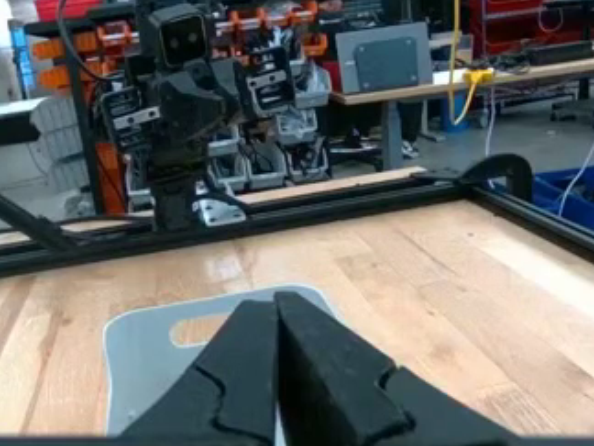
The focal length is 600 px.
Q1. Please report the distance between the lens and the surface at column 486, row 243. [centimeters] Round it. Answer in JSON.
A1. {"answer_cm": 64}

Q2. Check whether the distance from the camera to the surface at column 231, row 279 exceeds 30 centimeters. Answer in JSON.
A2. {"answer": true}

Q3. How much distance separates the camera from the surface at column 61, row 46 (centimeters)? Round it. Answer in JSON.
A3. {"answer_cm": 236}

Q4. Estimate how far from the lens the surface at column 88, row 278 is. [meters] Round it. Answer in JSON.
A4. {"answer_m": 0.65}

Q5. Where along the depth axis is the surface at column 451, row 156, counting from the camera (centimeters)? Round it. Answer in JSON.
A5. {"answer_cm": 346}

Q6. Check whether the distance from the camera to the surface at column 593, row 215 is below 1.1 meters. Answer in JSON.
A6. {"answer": false}

